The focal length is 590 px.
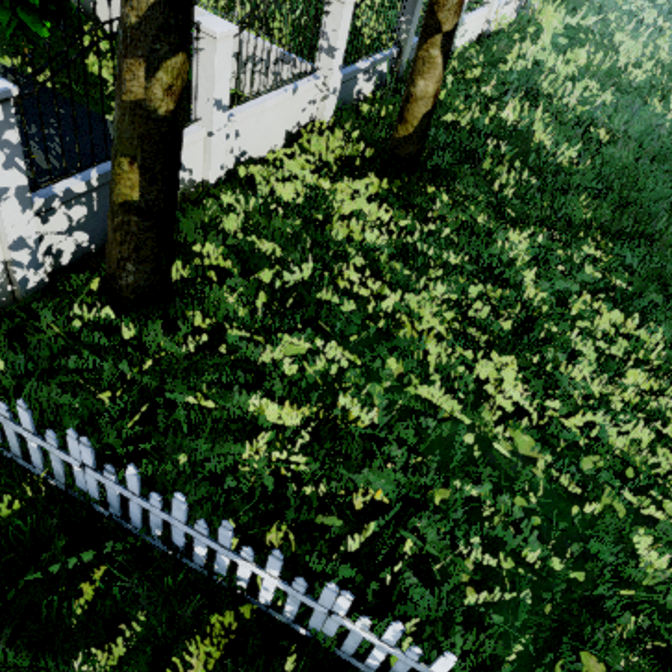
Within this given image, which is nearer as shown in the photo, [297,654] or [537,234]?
[297,654]

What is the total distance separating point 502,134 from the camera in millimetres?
13773

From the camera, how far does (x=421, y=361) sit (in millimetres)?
7958

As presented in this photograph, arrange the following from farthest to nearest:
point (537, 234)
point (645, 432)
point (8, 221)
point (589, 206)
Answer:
point (589, 206) > point (537, 234) > point (645, 432) > point (8, 221)

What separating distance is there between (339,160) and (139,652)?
27.4ft

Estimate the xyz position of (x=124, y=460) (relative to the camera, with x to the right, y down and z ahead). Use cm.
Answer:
(-191, 117, 569)

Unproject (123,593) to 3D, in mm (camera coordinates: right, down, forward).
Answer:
(-1667, 2064, 4817)

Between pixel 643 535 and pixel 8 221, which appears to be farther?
pixel 8 221

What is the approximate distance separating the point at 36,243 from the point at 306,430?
11.8ft

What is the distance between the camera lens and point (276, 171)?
10.1m

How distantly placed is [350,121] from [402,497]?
7.86 metres

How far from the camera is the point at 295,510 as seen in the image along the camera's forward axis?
6.20m

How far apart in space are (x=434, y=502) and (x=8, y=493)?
4154 millimetres

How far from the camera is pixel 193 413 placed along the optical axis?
249 inches

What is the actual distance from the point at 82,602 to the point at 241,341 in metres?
3.50

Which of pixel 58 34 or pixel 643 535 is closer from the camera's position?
pixel 643 535

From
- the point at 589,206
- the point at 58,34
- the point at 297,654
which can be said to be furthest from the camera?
the point at 58,34

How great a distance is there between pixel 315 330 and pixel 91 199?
10.0 feet

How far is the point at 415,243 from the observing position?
368 inches

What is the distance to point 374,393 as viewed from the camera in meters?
7.07

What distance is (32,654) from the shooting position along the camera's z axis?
4.56m

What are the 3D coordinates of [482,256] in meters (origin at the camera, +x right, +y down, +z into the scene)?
(2.41, -1.27, 9.52)

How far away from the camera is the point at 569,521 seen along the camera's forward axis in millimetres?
6490
